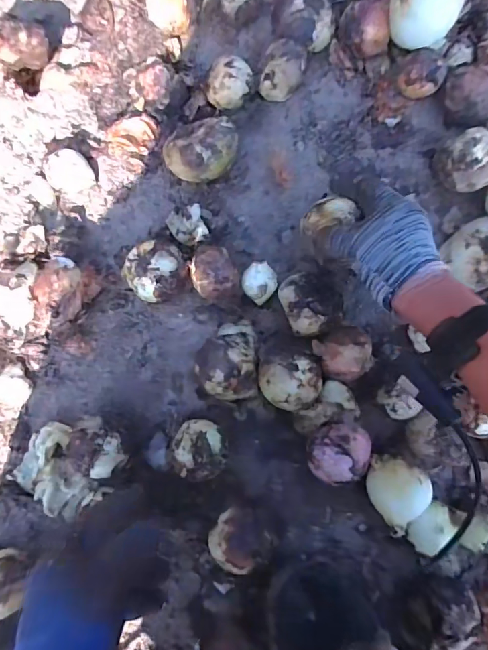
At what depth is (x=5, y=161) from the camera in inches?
17.90

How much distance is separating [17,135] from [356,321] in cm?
42.6

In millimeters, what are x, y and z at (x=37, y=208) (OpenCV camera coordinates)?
(-219, -124, 454)

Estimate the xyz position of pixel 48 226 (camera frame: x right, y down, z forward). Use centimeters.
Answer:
(-20.7, -10.4, 45.1)

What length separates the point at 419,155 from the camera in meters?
0.515

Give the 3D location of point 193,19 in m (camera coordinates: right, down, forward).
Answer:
(-0.058, -0.349, 0.486)

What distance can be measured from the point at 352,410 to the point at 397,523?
0.401ft

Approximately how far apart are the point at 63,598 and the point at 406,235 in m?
0.368

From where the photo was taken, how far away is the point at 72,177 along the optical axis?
0.455 m

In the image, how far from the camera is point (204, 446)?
407 millimetres

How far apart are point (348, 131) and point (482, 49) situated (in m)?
0.197

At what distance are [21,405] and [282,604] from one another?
0.320 meters

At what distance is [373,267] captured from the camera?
0.365 m

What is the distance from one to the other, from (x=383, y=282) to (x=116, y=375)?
0.284 metres

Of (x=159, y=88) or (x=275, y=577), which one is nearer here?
(x=275, y=577)

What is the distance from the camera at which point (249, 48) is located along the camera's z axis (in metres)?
0.513

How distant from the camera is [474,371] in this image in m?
0.307

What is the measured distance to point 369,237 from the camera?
1.212ft

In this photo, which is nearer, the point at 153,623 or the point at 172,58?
the point at 153,623

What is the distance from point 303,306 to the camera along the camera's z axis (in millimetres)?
429
